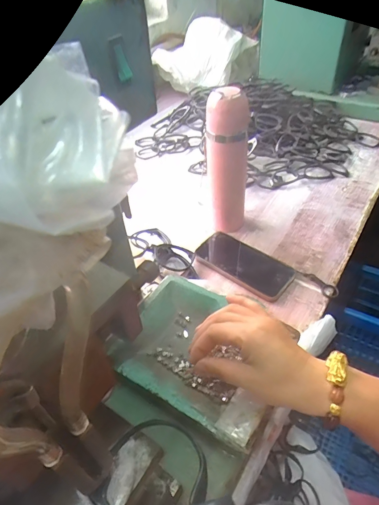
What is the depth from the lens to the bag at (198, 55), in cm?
100.9
